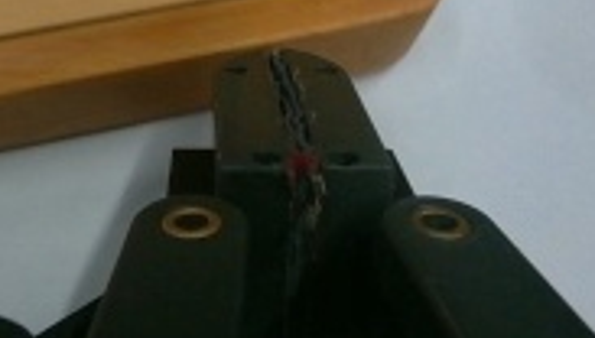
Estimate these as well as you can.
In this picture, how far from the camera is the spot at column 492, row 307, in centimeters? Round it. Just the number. 6
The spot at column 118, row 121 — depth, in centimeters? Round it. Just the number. 11
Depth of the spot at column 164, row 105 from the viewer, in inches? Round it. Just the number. 4
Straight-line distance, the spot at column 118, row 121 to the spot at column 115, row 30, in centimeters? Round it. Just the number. 2
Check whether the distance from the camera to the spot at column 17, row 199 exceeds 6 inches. no
